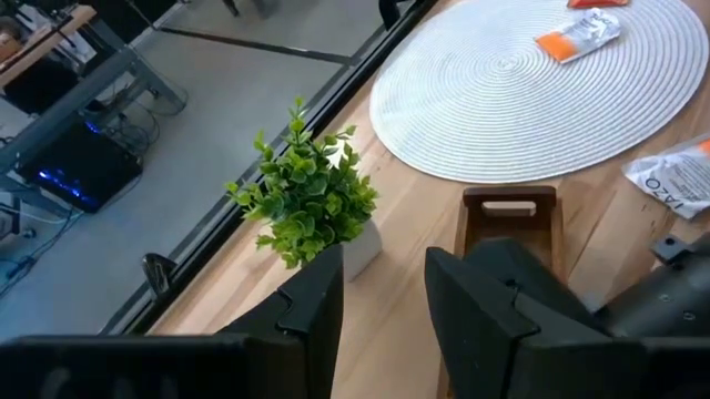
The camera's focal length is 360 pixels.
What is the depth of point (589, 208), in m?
0.313
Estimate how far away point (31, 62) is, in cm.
214.0
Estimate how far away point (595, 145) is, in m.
0.344
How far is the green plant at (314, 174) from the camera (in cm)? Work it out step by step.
Physical span ≈ 10.4 cm
Edge pixels: (243, 215), (355, 152)
Apparent span = √((355 − 243)² + (215 − 152)²) = 129 px
Depth = focal length × physical span / apparent span = 360 × 10.4 / 129 = 29.0 cm
